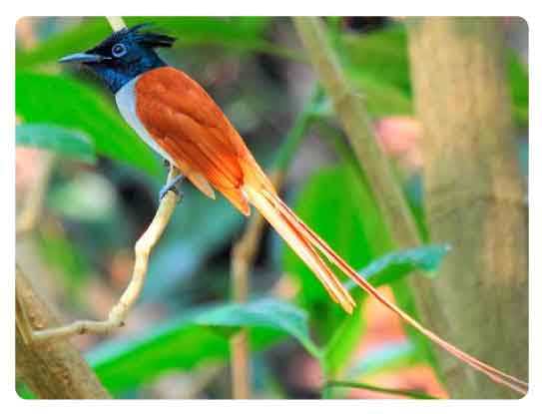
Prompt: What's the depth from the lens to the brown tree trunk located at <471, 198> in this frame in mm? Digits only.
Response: 1141

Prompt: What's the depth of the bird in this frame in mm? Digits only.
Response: 1105

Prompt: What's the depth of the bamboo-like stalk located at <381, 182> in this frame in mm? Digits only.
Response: 1098

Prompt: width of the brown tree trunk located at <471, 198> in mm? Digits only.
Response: 57

